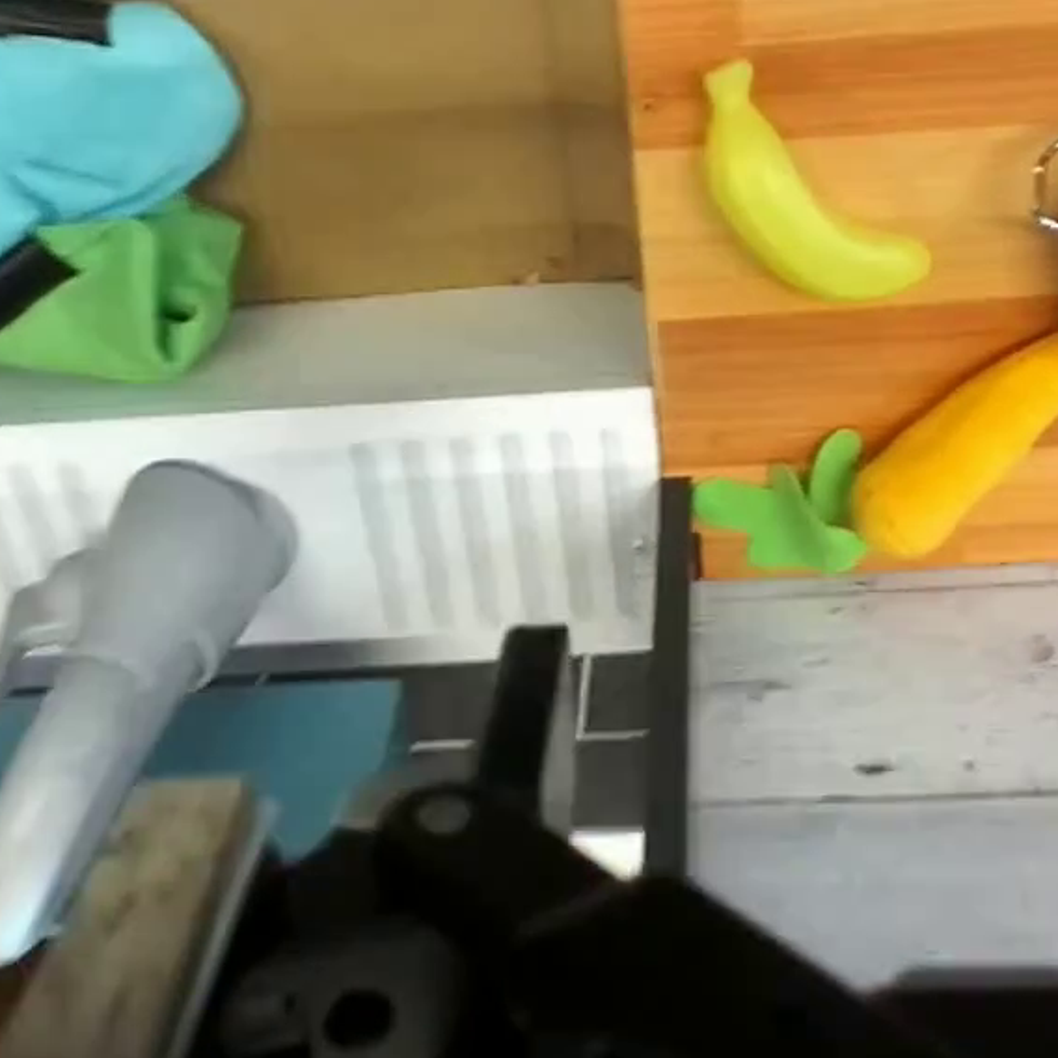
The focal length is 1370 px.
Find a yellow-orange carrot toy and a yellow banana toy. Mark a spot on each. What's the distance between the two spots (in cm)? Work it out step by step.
Yellow-orange carrot toy: at (978, 444), depth ≈ 46.4 cm
Yellow banana toy: at (805, 228), depth ≈ 42.7 cm
Gap across the image ≈ 9.0 cm
Depth gap = 46.4 - 42.7 = 3.7 cm
Distance = √(gap across the image² + depth gap²) = √(9.0² + 3.7²) = 9.7 cm
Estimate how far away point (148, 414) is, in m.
0.503
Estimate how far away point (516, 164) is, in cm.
54.2
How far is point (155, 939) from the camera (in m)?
0.097
